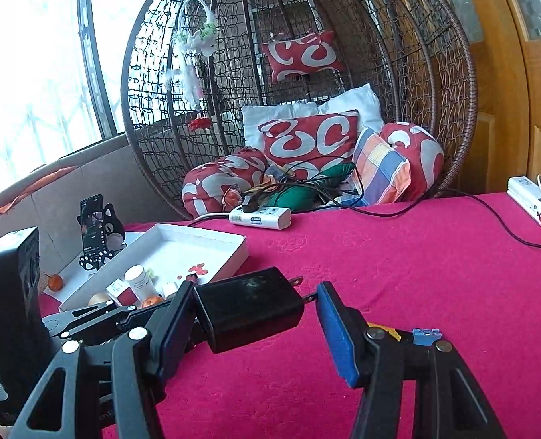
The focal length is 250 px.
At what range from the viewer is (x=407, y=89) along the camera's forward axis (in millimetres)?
666

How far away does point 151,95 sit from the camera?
2.218ft

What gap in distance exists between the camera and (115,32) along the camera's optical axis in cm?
77.2

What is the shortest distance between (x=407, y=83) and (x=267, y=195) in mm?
635

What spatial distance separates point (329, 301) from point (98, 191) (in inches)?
31.16

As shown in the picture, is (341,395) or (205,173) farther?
(205,173)

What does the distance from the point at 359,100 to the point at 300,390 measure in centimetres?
93.0

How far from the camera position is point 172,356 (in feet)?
0.24

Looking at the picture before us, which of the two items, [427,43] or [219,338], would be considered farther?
[427,43]

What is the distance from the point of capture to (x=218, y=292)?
0.11 metres

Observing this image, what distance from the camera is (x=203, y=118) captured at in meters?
0.73

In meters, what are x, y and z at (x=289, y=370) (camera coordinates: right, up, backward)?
(0.022, -0.158, -0.223)

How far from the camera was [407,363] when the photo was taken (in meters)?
0.06

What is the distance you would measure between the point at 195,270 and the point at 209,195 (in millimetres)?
249

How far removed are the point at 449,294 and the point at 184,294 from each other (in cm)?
30.6

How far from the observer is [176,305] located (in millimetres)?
91

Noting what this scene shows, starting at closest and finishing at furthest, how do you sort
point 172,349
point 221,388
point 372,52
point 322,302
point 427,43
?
point 172,349 → point 322,302 → point 221,388 → point 427,43 → point 372,52

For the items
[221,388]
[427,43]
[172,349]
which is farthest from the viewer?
[427,43]

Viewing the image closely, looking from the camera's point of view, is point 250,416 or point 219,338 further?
point 250,416

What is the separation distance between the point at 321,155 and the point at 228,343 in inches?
31.98

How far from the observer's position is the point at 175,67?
69.3 centimetres

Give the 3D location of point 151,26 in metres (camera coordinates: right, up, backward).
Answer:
(-0.375, 0.630, -0.542)

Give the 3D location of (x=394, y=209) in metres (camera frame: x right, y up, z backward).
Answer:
(0.241, 0.019, -0.435)
